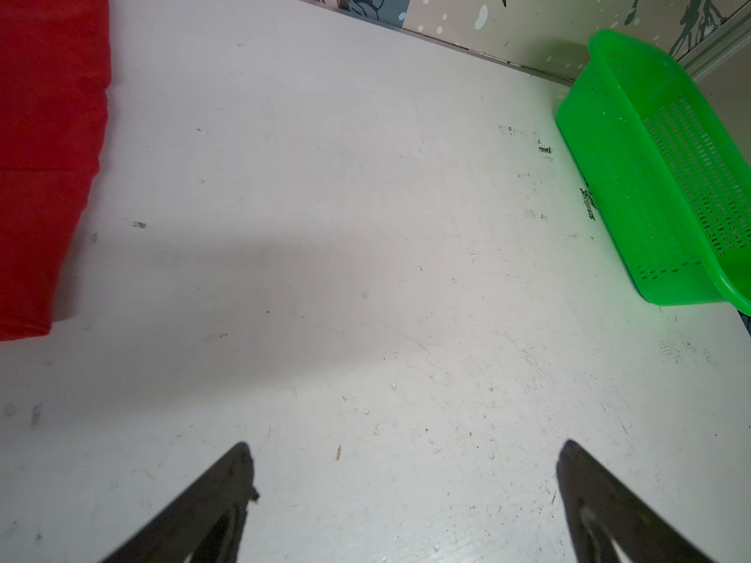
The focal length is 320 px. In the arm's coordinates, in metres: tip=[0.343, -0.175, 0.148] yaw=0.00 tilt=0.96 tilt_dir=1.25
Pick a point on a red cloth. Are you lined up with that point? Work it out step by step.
Red cloth: pixel (31, 48)
Spot straight below the gripper: (314, 443)
Offset right in the picture ≈ -0.196 m
Offset up in the picture ≈ 0.203 m
Picture right, in the arm's axes = (cos(yaw), sin(yaw)) = (cos(0.00), sin(0.00)) = (1.000, 0.000)
Picture up, in the arm's axes = (-sin(yaw), cos(yaw)) = (0.000, 1.000)
Move = offset right × picture right + offset up × picture up = -0.196 × (1.000, 0.000) + 0.203 × (0.000, 1.000) = (-0.196, 0.203) m
Target = tip + move = (0.343, -0.175) + (-0.196, 0.203) = (0.147, 0.028) m
Distance to move = √((-0.196)² + 0.203²) = 0.282 m
Lined up (within 0.02 m)? 0.282 ≥ 0.02, so no
